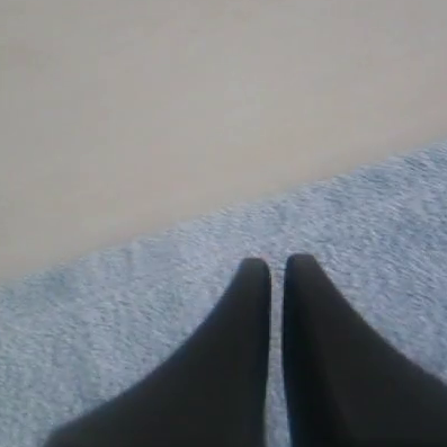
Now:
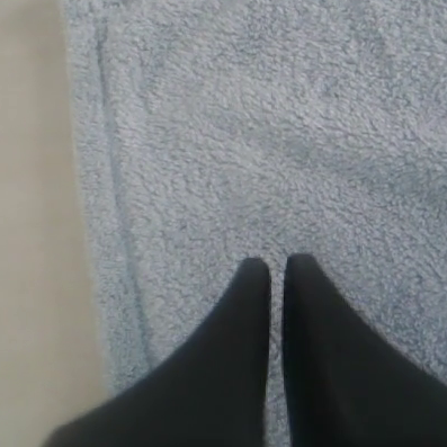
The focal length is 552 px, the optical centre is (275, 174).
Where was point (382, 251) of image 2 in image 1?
out of view
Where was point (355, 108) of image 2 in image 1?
hidden
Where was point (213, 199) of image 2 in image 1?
out of view
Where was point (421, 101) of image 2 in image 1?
hidden
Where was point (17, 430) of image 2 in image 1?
out of view
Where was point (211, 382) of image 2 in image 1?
on the gripper
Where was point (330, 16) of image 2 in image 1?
hidden
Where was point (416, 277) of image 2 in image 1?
out of view
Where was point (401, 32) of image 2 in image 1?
hidden
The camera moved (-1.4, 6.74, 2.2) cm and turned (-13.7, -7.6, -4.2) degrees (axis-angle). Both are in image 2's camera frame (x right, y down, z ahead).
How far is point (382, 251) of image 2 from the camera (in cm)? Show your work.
Match in image 1: out of view, so can't triangulate
Estimated depth ≈ 19.6 cm
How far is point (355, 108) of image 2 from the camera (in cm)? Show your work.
Match in image 1: hidden, so can't triangulate
Estimated depth ≈ 20.9 cm
